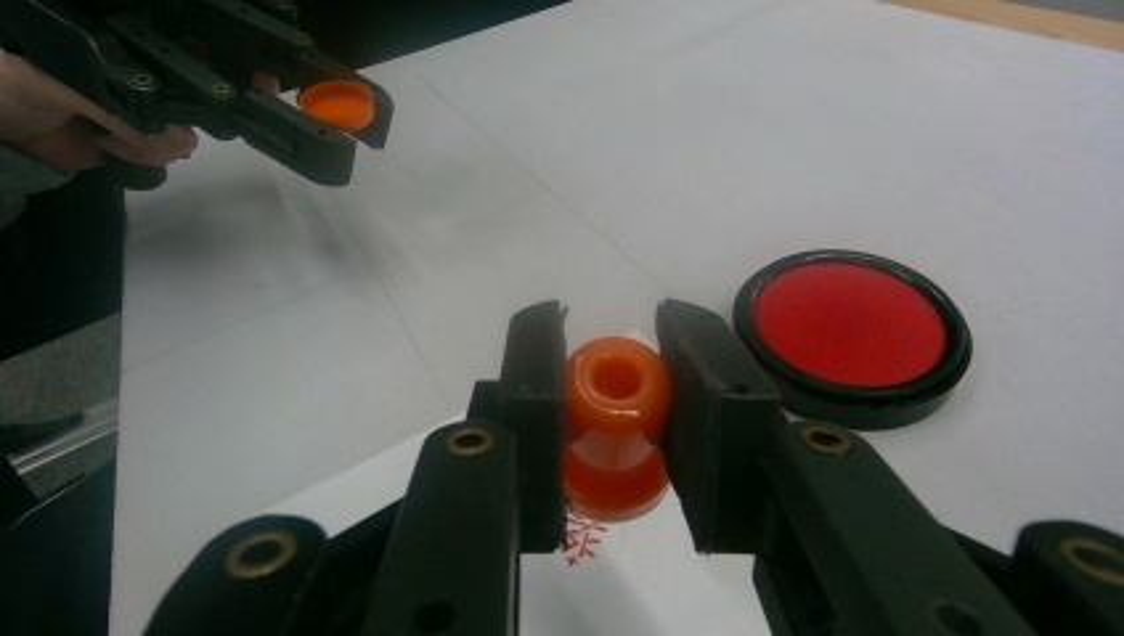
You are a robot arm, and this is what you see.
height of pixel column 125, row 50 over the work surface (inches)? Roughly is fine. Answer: about 4 inches
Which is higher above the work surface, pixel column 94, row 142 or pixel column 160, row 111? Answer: pixel column 160, row 111
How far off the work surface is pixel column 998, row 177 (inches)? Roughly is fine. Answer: about 0 inches
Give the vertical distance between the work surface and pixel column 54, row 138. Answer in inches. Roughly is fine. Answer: about 3 inches
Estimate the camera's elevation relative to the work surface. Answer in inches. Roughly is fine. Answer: about 6 inches
